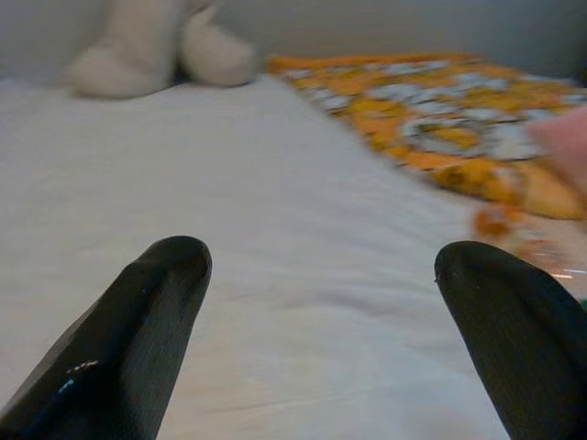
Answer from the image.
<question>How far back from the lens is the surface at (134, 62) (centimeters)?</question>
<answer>88.5 cm</answer>
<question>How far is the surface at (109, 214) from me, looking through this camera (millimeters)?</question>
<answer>472 mm</answer>
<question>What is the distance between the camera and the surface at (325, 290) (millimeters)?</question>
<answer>361 mm</answer>
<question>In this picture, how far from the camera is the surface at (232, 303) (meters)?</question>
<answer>0.343 m</answer>
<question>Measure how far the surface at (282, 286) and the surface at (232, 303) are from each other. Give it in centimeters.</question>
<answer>5.2 cm</answer>
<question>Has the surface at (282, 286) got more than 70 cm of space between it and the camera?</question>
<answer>No</answer>
